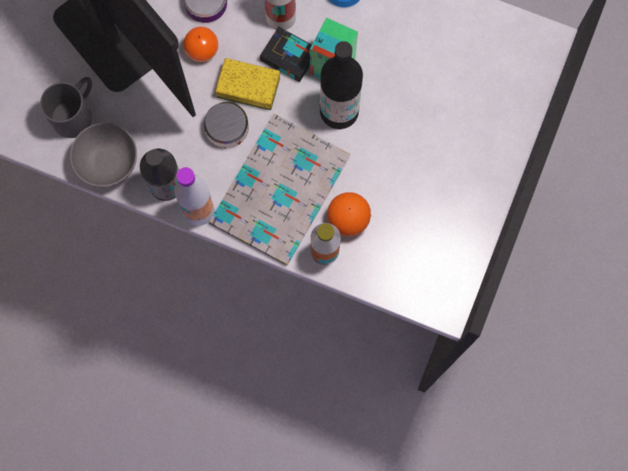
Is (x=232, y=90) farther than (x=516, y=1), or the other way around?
(x=516, y=1)

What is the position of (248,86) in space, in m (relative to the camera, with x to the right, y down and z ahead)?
(-0.126, -0.286, 2.149)

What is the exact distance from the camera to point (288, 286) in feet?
9.608

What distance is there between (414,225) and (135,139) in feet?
1.850

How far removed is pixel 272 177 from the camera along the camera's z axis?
83.78 inches

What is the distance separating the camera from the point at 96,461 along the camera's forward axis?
2.821 metres

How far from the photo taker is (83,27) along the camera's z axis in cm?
220.4

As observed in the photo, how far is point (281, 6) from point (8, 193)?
1204 mm

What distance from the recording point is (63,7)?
2215 mm

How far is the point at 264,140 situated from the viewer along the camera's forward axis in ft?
7.039

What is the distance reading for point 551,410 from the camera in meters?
2.854

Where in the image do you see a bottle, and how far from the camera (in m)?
[193, 197], 1.963 m

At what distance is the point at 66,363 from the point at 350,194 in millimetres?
1150

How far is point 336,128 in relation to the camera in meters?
2.161

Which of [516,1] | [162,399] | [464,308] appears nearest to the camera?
[464,308]

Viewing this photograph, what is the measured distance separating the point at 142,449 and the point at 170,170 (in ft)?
3.490

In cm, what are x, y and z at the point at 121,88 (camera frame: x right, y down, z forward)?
(-37.5, -28.7, 217.5)
